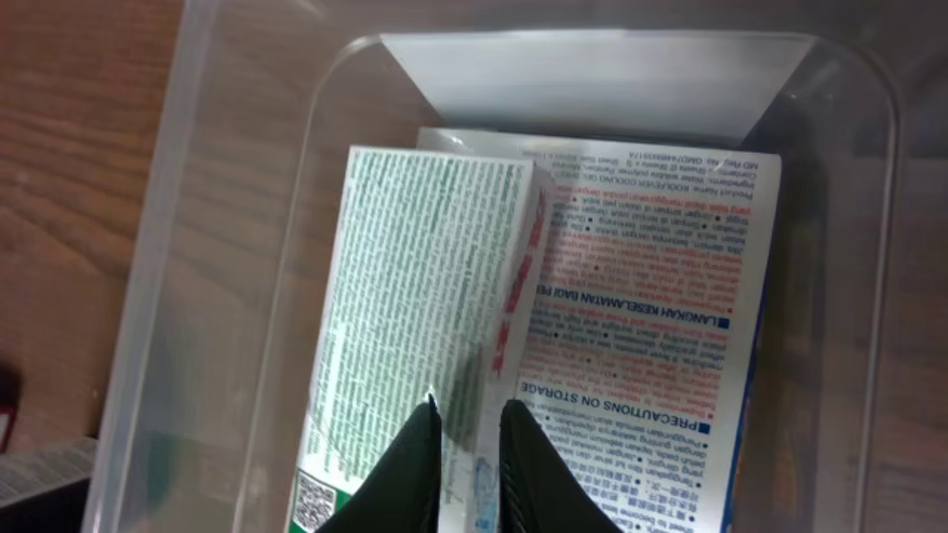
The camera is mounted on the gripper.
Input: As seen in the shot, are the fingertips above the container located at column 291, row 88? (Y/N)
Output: N.
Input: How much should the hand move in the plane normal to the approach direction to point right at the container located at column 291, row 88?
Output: 77 mm left; 55 mm up.
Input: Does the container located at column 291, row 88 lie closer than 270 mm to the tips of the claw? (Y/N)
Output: Y.
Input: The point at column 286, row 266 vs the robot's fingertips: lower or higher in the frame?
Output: Higher.
